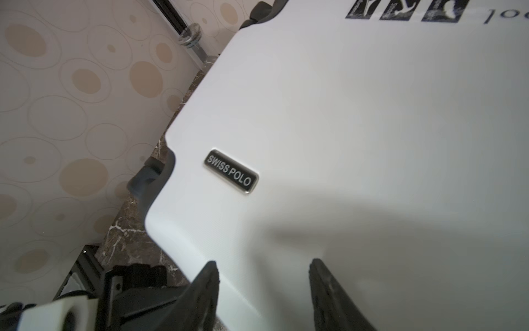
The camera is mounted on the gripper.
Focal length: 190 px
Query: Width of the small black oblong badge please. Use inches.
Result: 0.6
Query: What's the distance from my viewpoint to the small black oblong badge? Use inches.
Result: 6.1
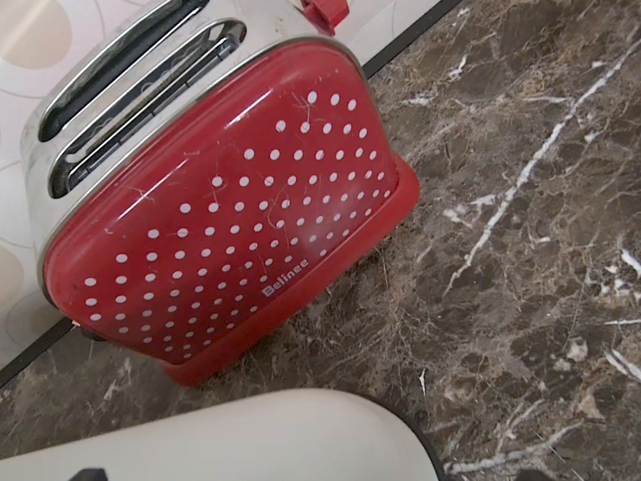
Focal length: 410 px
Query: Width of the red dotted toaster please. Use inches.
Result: 9.0
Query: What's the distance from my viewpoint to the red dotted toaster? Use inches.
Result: 9.5
